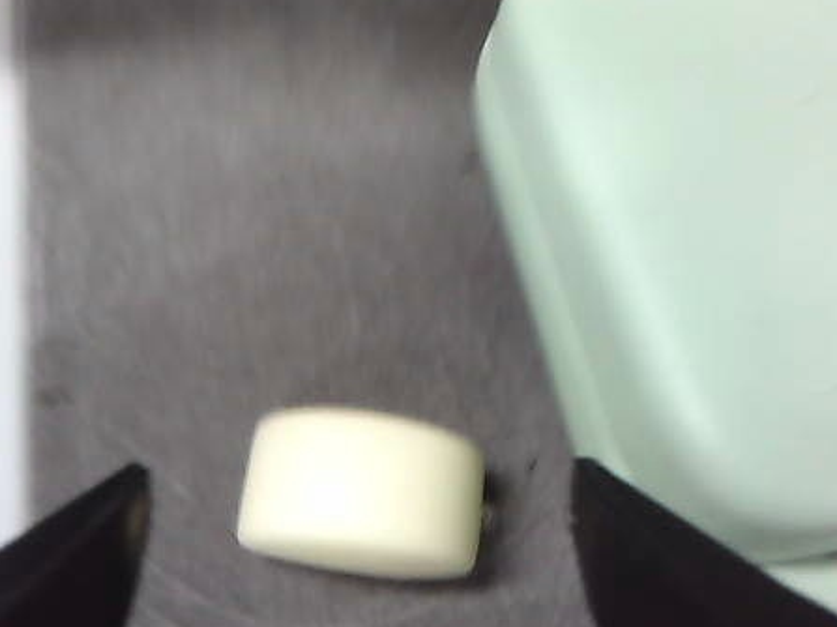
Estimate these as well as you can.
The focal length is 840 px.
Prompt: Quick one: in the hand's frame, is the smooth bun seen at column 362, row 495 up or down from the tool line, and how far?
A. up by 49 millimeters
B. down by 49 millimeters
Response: B

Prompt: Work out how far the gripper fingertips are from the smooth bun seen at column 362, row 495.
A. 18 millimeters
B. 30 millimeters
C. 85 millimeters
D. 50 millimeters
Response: C

